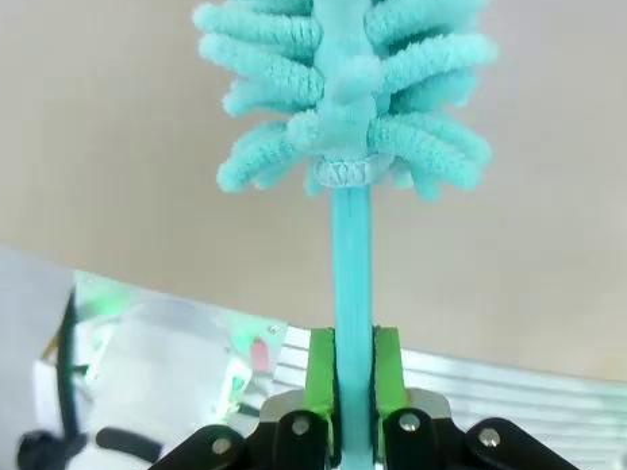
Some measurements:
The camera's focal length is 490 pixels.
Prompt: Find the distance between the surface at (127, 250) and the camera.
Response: It's roughly 13.2 inches from the lens.

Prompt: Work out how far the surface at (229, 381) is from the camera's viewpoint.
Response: It's roughly 20.4 inches from the lens.

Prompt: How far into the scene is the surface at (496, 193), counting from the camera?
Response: It's about 12.2 inches away.

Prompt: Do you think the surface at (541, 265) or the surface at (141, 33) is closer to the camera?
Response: The surface at (141, 33) is in front.

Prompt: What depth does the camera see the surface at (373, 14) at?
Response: Estimated at 4.2 inches.

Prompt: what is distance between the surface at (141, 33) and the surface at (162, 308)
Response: Around 12.6 inches, point to point.

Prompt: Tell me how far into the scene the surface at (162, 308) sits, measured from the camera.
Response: I'd say 20.0 inches.

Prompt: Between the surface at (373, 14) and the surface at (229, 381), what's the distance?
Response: Looks like 18.7 inches.

